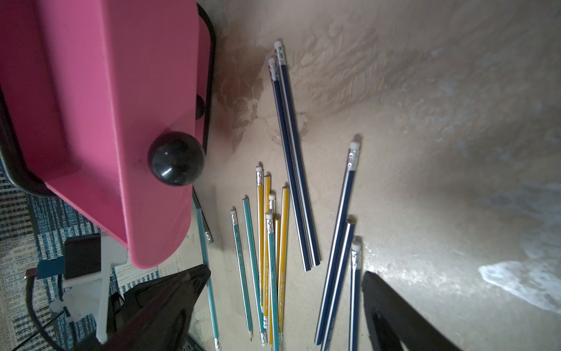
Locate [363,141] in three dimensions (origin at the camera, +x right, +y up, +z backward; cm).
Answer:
(6.3, 2.2, -14.2)

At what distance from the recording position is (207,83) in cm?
25.1

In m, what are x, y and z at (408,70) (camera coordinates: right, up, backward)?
(0.079, 0.058, -0.118)

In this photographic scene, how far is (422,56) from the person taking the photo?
0.369ft

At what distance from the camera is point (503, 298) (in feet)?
0.345

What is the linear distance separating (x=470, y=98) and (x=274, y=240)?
0.189m

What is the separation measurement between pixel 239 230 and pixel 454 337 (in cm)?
22.5

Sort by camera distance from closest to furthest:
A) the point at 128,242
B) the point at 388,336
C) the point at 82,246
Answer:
the point at 388,336 → the point at 128,242 → the point at 82,246

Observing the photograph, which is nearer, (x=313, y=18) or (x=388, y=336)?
(x=388, y=336)

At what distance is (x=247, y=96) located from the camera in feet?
0.721

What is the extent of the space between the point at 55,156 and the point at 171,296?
23.8 centimetres

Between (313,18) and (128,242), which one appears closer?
(128,242)

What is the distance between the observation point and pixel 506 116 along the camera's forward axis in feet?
0.312

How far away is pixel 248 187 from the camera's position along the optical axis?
24.6 cm

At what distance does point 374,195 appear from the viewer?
0.143 m

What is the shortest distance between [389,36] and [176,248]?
21.4cm

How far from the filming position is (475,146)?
0.104 metres
